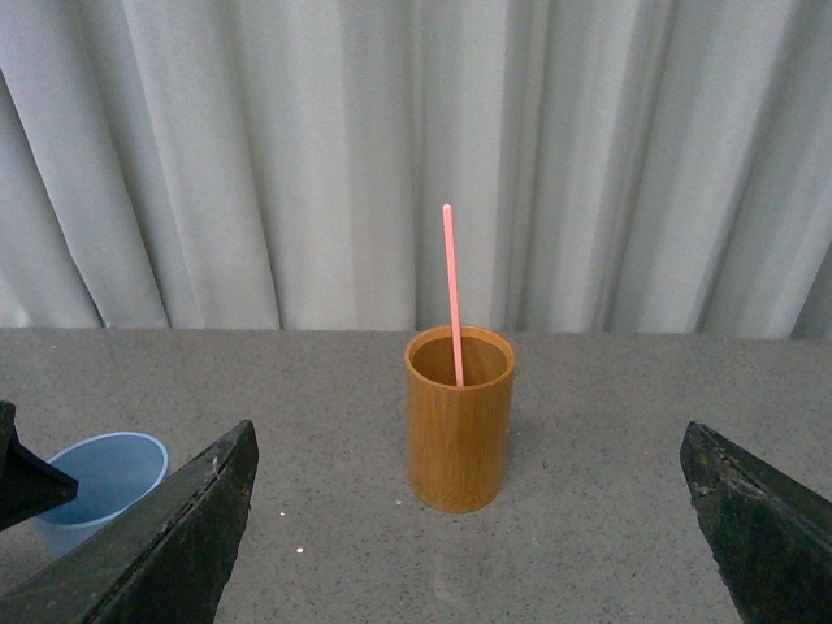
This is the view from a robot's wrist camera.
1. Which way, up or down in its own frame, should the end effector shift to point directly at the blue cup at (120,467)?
Down.
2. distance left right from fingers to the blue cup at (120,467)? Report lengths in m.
0.211 meters left.
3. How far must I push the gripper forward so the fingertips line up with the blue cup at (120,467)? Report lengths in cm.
17.5 centimeters.
